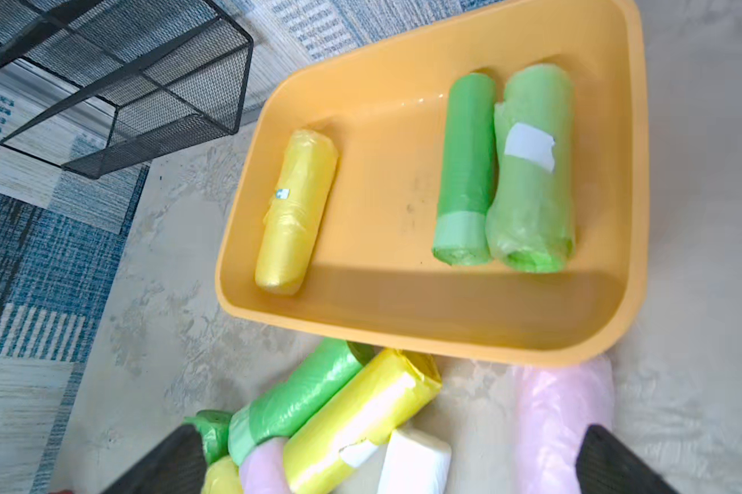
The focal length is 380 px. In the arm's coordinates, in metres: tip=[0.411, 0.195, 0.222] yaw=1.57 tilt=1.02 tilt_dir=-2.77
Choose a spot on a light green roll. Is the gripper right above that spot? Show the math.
Light green roll: pixel (529, 169)
Where the gripper would land: (537, 447)
Error right in the image ~ 0.024 m, after correcting for the viewing angle (in raw pixels, the point is left of the landing spot)
Error up in the image ~ 0.156 m
Image right, in the arm's axes = (cos(yaw), sin(yaw)) = (cos(1.57), sin(1.57)) = (0.001, 1.000)
Image up, in the arm's axes = (-sin(yaw), cos(yaw)) = (-1.000, 0.001)
Move = error right * image right + error up * image up = 0.024 * (0.001, 1.000) + 0.156 * (-1.000, 0.001) = (-0.156, 0.024) m
Goal = tip + move = (0.411, 0.195) + (-0.156, 0.024) = (0.255, 0.219) m
Distance to move = sqrt((-0.156)**2 + 0.024**2) = 0.158 m
Lined up (within 0.02 m)? 0.158 >= 0.02, so no
